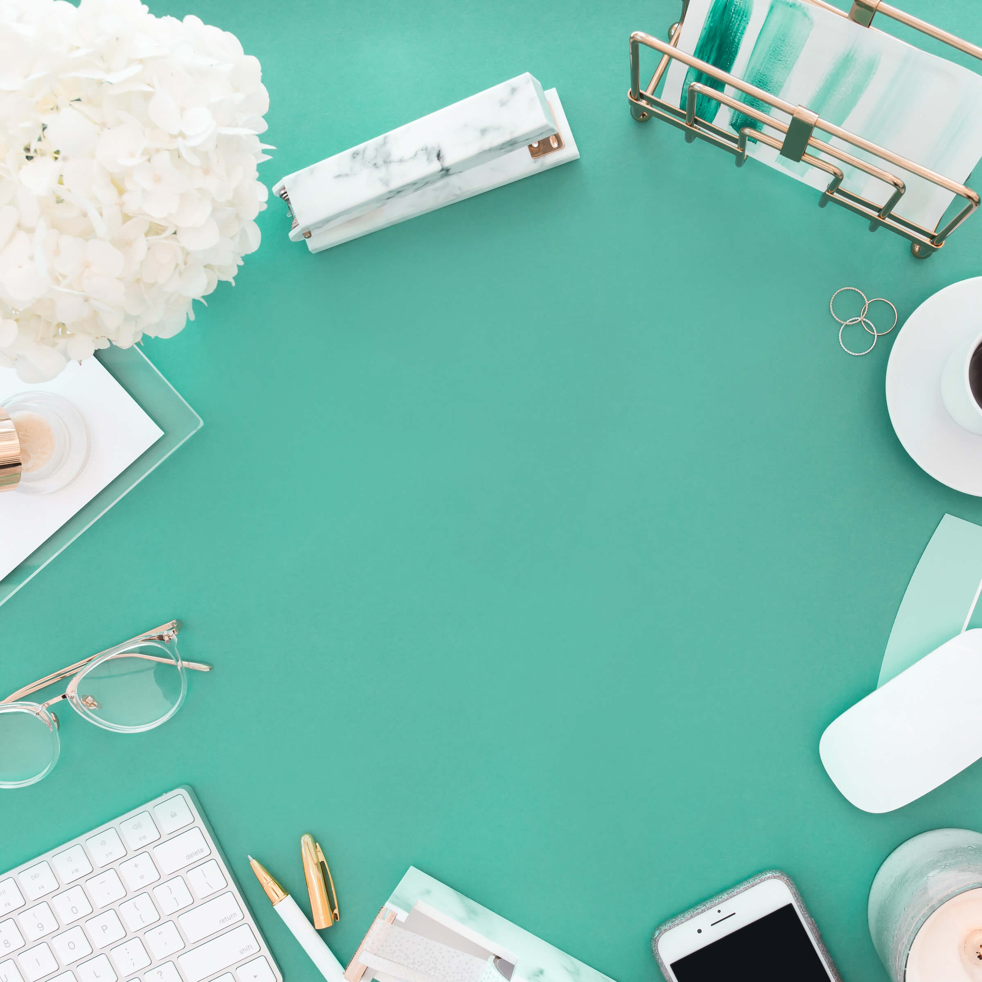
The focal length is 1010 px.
**what depth is the eyeglasses lens at <133, 688> at
Measure in inches. A rough figure will do.**
approx. 20 inches

**what depth is the keyboard key at <210, 917> at
Measure in inches. A rough figure will do.**
approx. 20 inches

**Camera distance of the surface at <787, 387> (inches)? A rough figure will do.**
approx. 19 inches

**Tell me the distance from the viewpoint to the surface at <914, 702>. Measure in inches. A rough figure will do.**
approx. 18 inches

